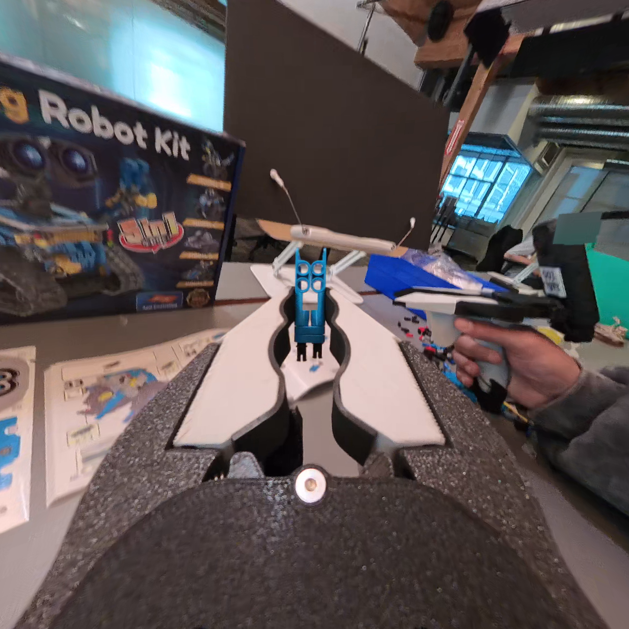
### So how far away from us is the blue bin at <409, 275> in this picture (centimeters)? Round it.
60 cm

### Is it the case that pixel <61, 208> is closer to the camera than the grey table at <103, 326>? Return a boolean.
true

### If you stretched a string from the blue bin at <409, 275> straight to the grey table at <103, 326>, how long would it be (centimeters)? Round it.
56 cm

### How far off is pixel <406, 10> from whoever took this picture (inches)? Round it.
139 in

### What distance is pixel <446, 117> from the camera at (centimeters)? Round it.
53 cm

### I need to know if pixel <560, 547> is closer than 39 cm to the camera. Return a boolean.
true

